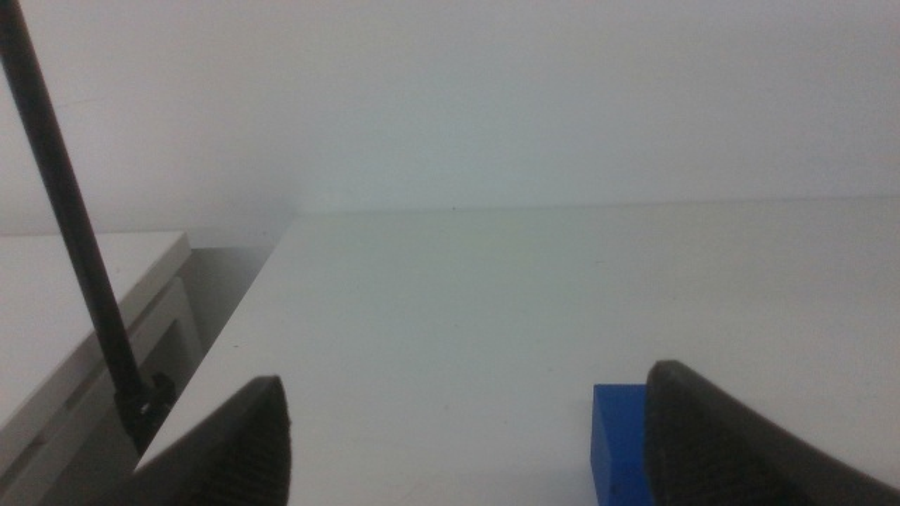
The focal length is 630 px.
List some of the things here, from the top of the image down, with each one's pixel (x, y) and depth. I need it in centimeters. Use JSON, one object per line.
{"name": "black pole", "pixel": [134, 399], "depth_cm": 48.2}
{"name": "blue box", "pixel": [618, 411], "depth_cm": 28.4}

